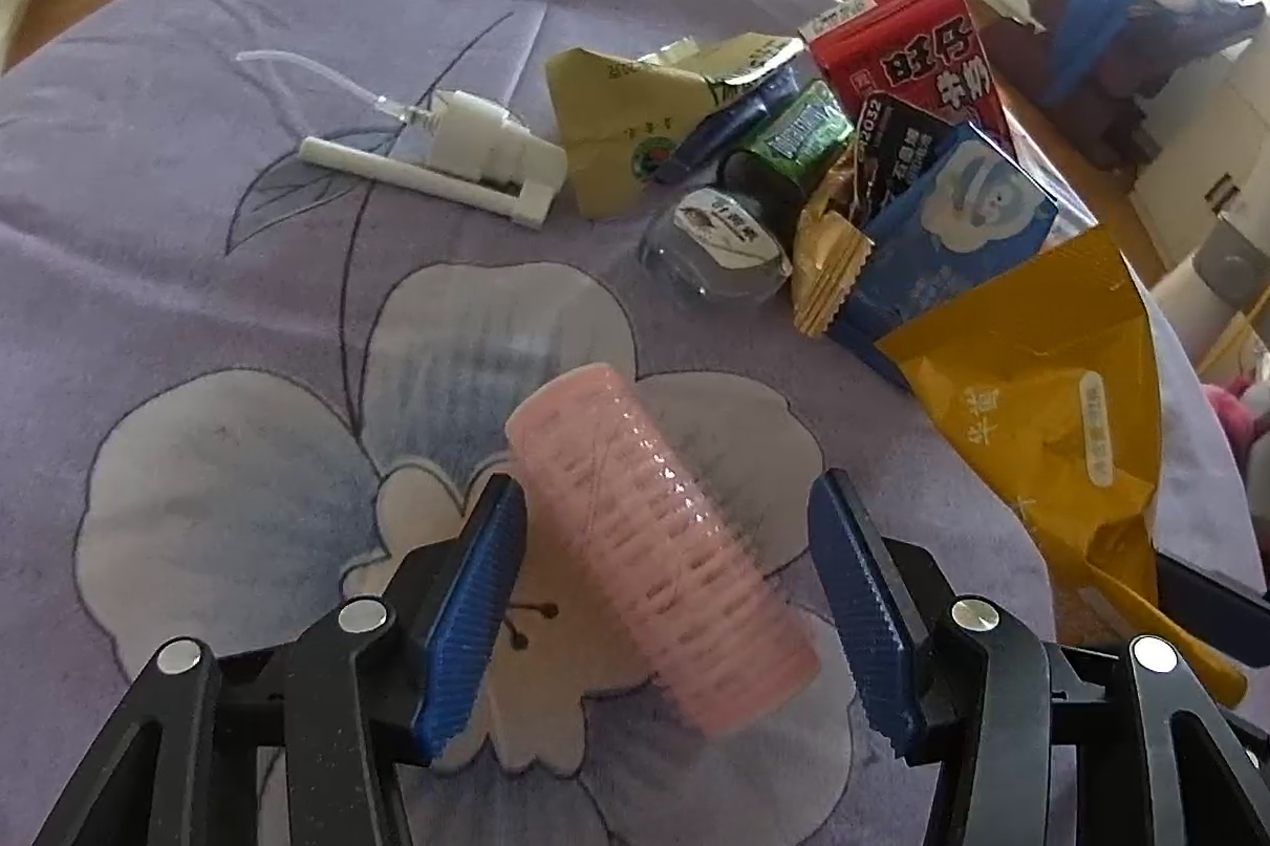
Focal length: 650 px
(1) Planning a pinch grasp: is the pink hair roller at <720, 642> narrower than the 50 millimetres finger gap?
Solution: yes
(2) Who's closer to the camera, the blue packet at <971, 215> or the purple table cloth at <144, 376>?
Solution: Comparing the blue packet at <971, 215> and the purple table cloth at <144, 376>, the smaller distance from the camera belongs to the purple table cloth.
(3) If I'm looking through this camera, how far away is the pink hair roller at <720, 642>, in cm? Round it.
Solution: Looking through the camera, the pink hair roller at <720, 642> is about 10 centimetres away.
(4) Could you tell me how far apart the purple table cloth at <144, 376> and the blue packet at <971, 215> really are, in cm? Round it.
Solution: The real-world distance between the purple table cloth at <144, 376> and the blue packet at <971, 215> is approximately 22 centimetres.
